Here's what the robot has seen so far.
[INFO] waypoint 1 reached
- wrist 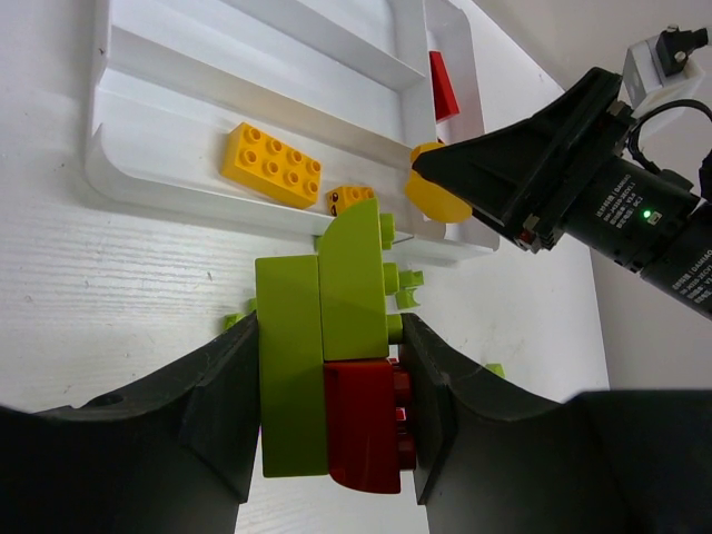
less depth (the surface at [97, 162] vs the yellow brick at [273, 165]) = The surface at [97, 162]
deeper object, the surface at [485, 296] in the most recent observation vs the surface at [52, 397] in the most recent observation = The surface at [485, 296] in the most recent observation
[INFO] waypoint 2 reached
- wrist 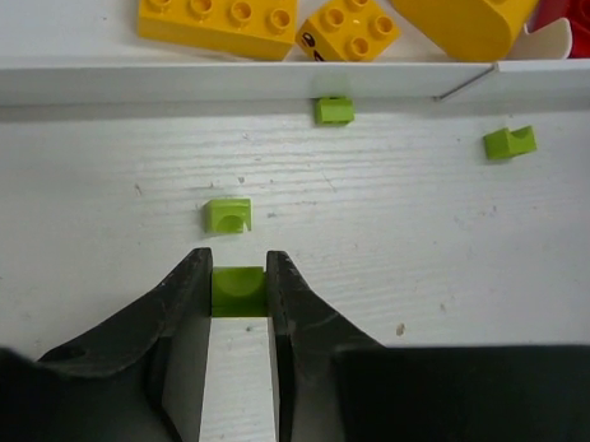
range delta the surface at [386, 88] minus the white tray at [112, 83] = 0.045 metres
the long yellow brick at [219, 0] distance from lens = 0.194 metres
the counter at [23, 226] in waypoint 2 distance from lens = 0.184 metres
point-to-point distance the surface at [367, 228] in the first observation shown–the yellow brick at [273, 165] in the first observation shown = 0.165 metres
